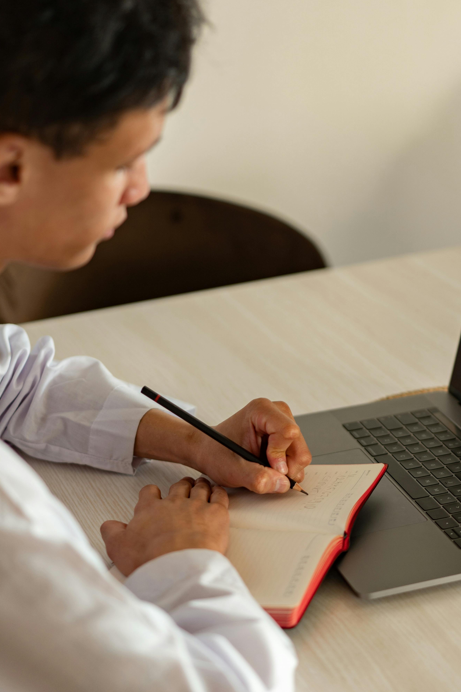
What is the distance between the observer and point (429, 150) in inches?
102

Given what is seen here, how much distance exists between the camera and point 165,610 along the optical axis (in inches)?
29.8

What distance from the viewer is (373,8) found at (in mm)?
2335

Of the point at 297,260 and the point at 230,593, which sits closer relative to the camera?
the point at 230,593

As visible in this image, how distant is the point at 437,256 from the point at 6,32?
117 centimetres

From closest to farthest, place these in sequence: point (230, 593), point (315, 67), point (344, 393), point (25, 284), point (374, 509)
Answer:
point (230, 593)
point (374, 509)
point (344, 393)
point (25, 284)
point (315, 67)

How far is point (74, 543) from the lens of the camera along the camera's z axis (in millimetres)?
629

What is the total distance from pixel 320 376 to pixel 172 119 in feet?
3.81

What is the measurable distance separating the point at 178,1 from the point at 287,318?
0.80m

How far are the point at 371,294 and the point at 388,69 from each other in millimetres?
1098

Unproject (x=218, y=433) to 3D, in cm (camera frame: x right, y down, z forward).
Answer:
(-1, 9, 100)

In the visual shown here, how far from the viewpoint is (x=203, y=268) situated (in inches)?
79.0

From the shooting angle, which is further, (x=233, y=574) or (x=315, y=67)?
(x=315, y=67)

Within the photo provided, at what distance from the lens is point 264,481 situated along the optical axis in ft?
3.09

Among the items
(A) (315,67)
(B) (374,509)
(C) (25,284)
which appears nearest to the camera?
(B) (374,509)

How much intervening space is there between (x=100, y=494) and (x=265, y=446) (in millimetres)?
188

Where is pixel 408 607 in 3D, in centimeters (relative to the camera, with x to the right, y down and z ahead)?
(16, 23, 83)

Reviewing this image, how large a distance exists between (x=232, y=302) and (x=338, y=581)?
2.42 feet

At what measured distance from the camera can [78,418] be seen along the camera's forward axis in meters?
1.09

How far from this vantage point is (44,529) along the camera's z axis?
62 cm

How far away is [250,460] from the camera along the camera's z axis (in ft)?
3.19

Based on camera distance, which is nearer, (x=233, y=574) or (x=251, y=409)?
(x=233, y=574)

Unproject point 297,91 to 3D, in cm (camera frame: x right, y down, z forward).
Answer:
(17, -63, 236)
